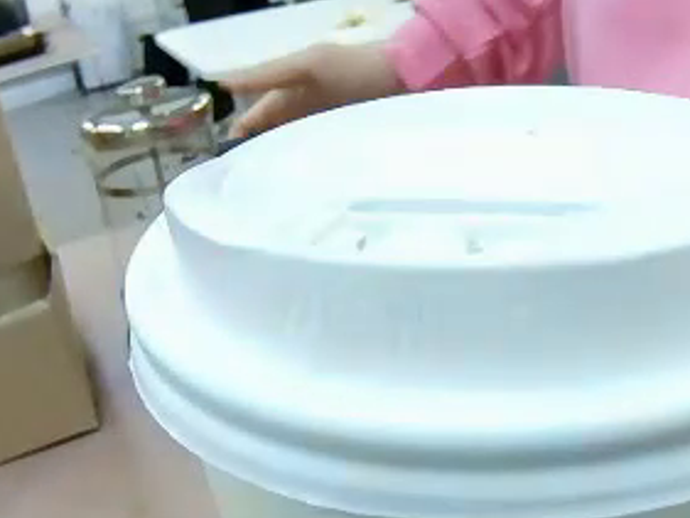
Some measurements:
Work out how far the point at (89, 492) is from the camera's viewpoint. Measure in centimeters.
49.0 cm.

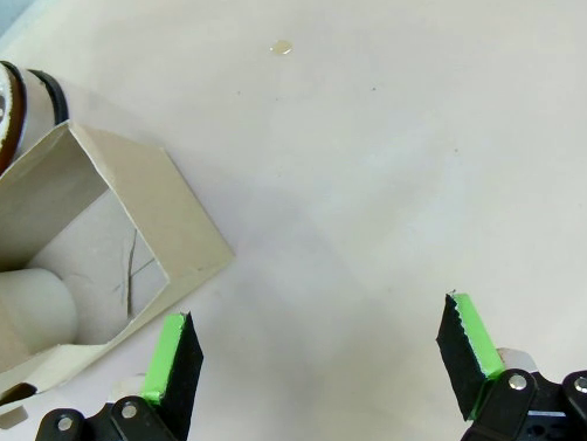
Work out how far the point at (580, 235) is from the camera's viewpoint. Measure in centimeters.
21.4 cm.

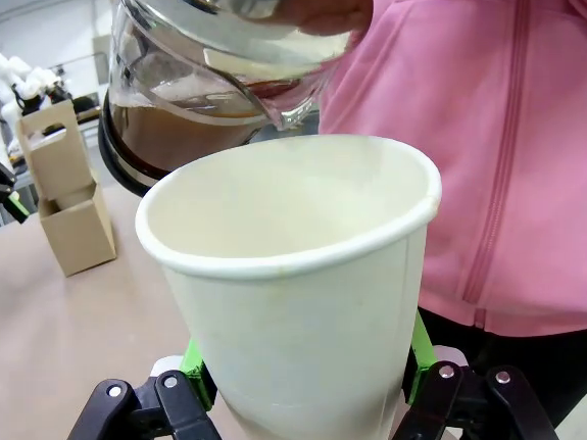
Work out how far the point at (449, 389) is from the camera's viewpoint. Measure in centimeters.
8.6 cm.

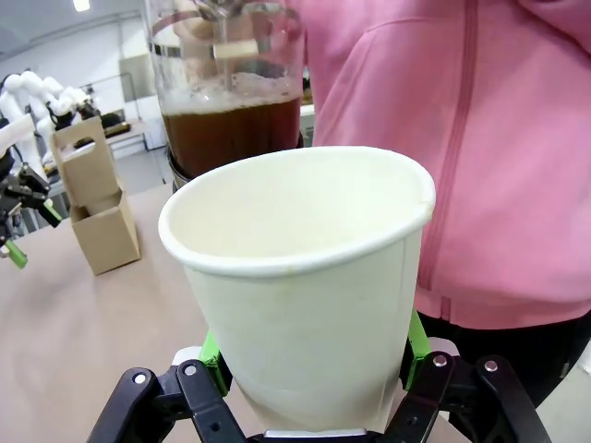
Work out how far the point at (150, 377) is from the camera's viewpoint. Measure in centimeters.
9.0 cm.

